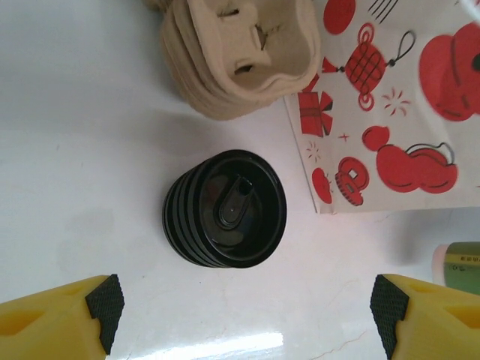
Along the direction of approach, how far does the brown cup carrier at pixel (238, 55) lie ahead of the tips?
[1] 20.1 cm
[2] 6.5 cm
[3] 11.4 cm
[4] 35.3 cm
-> [1]
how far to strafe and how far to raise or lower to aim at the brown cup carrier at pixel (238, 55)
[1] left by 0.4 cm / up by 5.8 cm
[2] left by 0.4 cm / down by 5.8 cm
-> [1]
